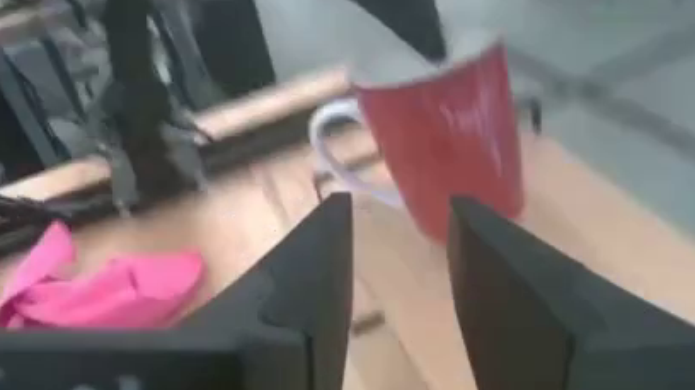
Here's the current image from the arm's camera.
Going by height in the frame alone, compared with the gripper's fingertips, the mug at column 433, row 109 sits higher.
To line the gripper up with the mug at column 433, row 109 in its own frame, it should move 4.0 cm to the right and 3.6 cm down.
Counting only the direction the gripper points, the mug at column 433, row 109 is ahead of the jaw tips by 20.7 cm.
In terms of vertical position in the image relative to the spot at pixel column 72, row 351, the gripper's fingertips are further up.
